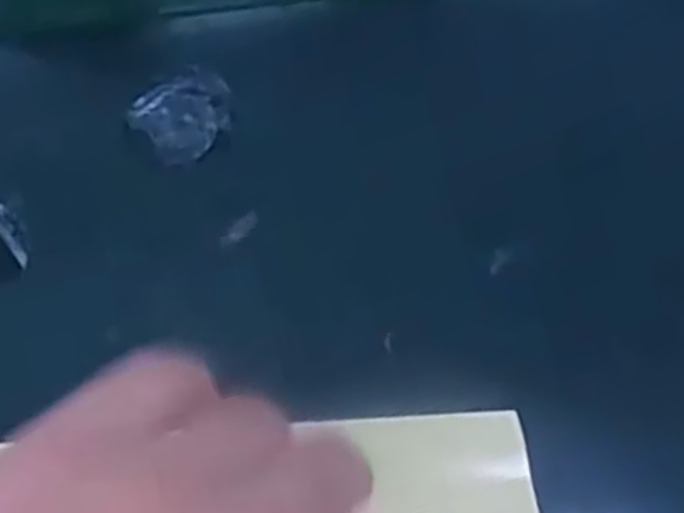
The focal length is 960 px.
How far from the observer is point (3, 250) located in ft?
0.81

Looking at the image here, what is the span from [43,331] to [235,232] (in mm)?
59

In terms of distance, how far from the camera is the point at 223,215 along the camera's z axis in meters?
0.27

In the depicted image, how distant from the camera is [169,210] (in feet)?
0.86

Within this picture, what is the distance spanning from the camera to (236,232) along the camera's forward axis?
0.26 m

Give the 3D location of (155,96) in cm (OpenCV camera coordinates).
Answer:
(-5.5, -4.7, 27.6)

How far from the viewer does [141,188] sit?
0.27 metres

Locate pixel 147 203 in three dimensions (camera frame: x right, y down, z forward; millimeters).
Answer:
(-54, -15, 262)

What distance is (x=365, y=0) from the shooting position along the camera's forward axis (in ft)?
1.43

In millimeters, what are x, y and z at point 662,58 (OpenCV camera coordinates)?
(122, -77, 413)

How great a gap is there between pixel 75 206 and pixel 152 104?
3.9cm

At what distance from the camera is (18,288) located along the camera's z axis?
0.25m

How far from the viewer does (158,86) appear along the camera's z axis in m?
0.28

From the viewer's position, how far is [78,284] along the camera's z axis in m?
0.25
